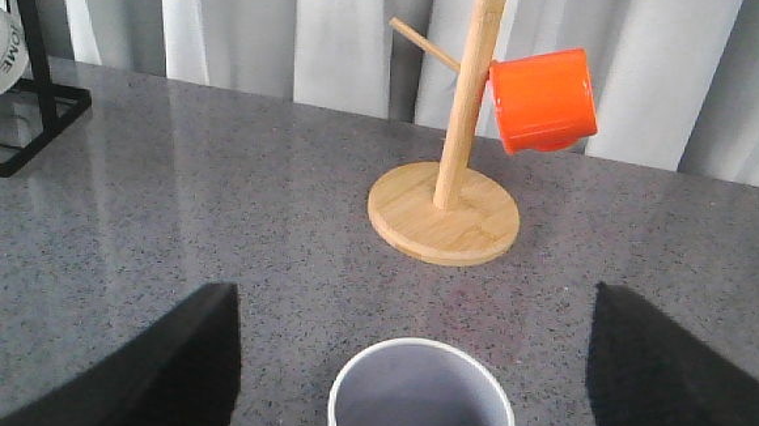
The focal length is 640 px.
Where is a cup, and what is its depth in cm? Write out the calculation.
Location: (545, 111)
Opposite edges: (497, 110), (592, 95)
Size in pixels = √((592 - 497)² + (110 - 95)²) = 96 px
Actual size ≈ 6.8 cm
Depth = focal length · actual size / size in pixels = 640 · 6.8 / 96 = 45.3 cm
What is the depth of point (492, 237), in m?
0.528
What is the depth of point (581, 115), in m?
0.461
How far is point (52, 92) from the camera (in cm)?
56.7
